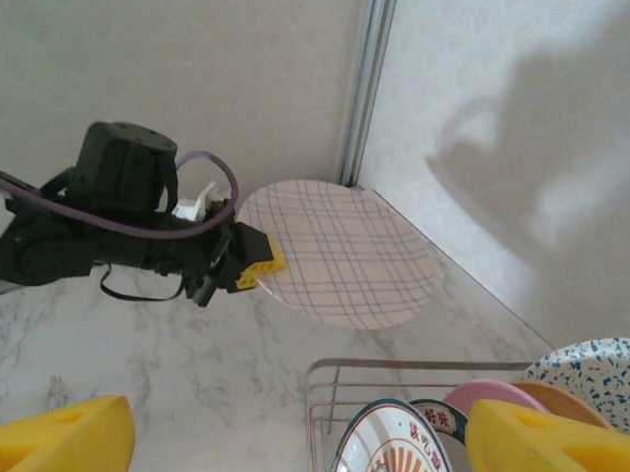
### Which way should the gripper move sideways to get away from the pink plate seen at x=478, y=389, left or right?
left

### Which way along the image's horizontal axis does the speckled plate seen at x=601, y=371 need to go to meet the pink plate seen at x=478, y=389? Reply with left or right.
left

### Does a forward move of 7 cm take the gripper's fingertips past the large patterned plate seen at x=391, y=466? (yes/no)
no

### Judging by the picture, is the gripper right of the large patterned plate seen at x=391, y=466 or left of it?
left

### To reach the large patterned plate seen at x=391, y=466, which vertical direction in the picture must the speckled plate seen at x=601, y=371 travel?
down

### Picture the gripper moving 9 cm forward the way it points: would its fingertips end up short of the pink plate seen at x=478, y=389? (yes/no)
yes

